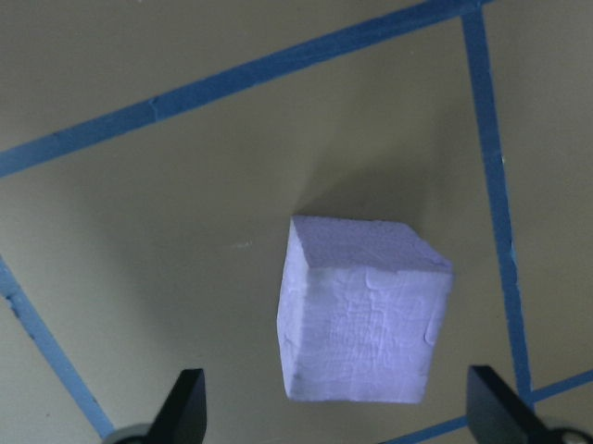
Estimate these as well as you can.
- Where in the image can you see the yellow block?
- No yellow block in view, so I can't say.
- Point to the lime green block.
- I can't see the lime green block here.
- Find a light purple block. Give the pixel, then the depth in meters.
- (362, 314), 0.161 m
